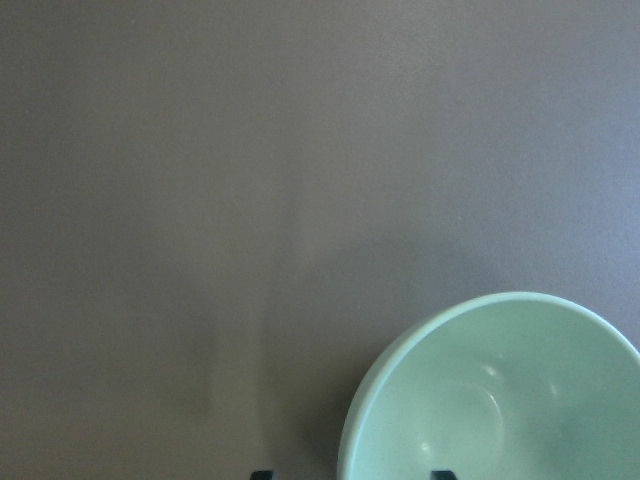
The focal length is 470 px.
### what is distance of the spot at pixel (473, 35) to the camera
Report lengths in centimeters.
About 24.0 cm.

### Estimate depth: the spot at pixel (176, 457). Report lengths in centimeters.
About 19.1 cm.

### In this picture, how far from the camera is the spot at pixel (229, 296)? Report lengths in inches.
About 7.9 in.

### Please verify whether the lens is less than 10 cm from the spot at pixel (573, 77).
No.

